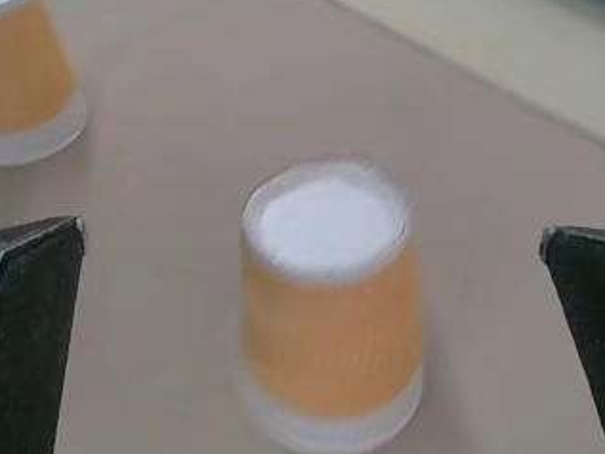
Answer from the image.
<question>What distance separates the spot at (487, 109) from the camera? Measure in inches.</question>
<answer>16.1 inches.</answer>
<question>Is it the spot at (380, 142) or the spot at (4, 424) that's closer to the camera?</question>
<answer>The spot at (4, 424).</answer>
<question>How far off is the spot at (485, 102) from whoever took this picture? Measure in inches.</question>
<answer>16.3 inches.</answer>
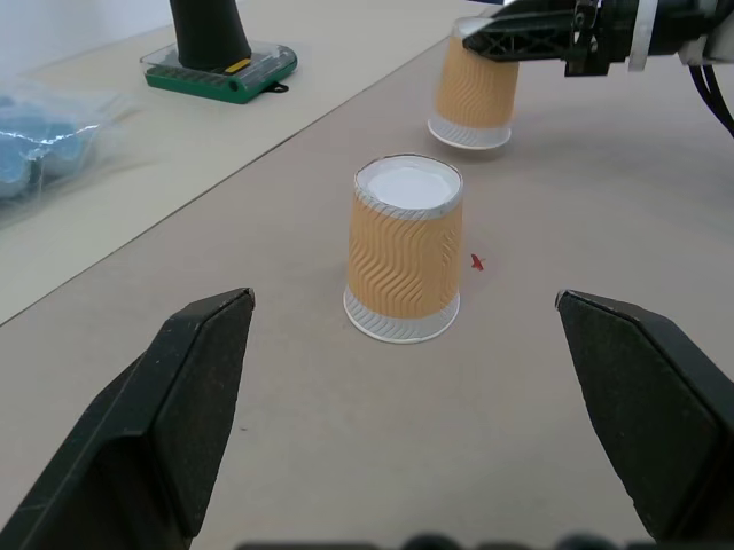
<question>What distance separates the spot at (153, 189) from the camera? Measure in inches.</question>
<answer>14.1 inches.</answer>
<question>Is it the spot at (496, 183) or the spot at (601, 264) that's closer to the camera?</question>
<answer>The spot at (601, 264).</answer>
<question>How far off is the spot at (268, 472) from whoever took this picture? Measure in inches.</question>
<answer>7.8 inches.</answer>
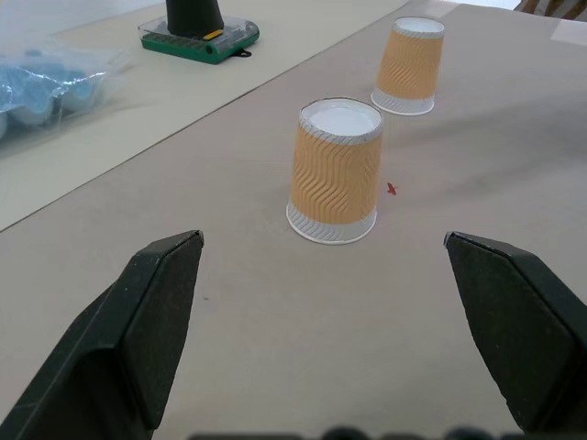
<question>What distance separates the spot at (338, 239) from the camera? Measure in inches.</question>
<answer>10.1 inches.</answer>
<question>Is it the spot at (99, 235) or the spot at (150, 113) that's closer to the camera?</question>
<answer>The spot at (99, 235).</answer>
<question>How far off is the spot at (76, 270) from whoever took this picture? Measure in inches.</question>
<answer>9.5 inches.</answer>
